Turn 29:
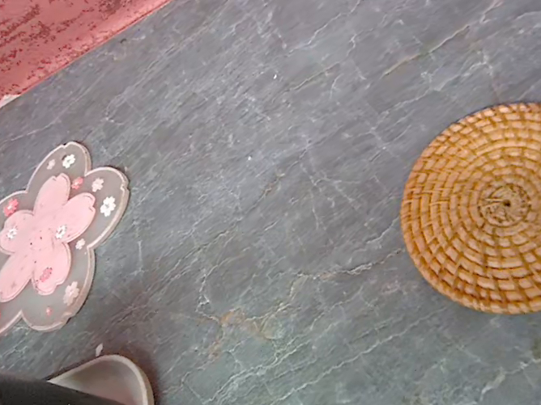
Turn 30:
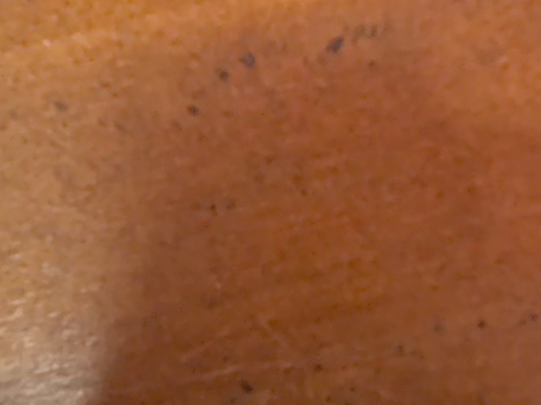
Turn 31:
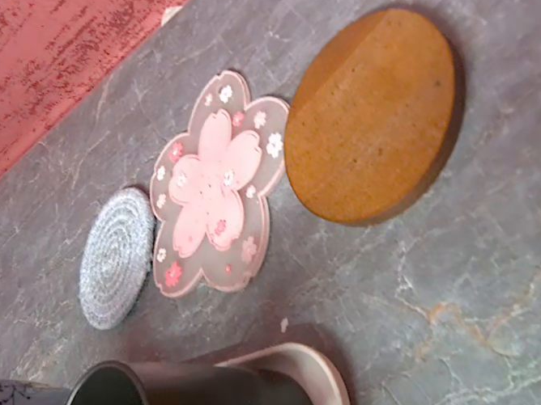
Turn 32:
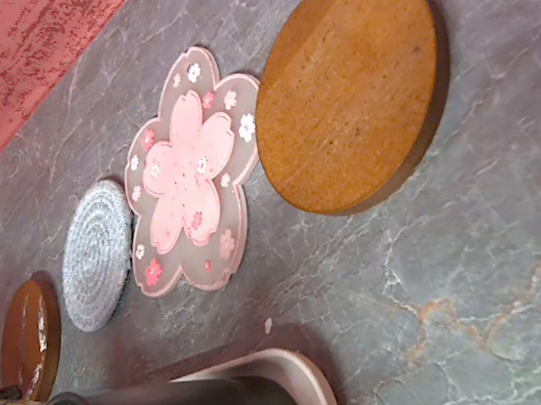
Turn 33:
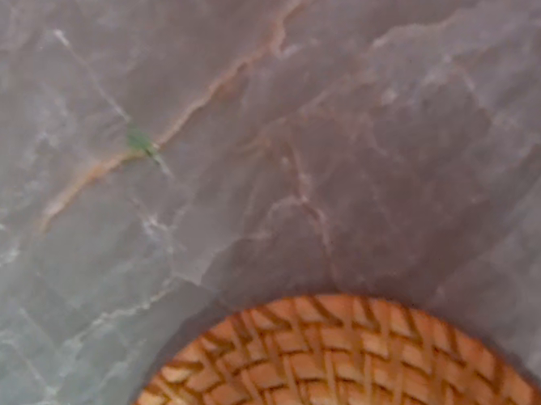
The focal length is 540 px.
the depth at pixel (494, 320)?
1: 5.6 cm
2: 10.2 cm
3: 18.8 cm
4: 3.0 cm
2
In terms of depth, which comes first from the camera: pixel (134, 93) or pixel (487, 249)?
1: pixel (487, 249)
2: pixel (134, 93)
1
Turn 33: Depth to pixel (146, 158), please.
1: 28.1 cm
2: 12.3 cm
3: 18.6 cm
2
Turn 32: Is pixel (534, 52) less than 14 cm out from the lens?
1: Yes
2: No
2
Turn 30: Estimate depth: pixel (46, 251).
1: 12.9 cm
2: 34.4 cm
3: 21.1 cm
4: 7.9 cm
4
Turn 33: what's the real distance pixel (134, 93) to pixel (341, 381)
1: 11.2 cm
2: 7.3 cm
2
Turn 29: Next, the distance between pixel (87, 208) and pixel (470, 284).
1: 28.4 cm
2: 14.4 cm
1
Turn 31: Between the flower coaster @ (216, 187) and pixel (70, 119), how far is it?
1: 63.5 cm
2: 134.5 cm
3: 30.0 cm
3
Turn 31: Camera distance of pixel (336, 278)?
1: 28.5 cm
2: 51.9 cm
1
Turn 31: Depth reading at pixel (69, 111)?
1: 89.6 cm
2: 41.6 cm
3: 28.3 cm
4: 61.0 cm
4
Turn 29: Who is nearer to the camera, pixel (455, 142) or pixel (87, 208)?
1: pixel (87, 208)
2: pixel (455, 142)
2
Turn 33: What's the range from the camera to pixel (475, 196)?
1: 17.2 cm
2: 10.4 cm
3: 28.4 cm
2
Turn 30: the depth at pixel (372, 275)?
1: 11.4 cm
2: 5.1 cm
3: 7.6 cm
3
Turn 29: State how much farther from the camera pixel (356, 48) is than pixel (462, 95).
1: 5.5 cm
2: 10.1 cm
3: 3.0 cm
1
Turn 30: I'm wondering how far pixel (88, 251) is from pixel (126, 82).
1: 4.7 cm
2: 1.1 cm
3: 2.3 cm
3
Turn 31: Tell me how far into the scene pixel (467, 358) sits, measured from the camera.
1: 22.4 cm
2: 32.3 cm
1
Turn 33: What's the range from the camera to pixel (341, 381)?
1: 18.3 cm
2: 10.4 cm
2
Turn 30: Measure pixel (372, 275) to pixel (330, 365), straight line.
1.4 cm
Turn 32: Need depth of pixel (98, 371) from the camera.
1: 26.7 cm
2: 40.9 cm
2
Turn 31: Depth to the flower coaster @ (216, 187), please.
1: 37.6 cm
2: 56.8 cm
1
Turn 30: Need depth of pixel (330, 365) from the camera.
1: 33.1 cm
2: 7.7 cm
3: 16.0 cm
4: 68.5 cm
2
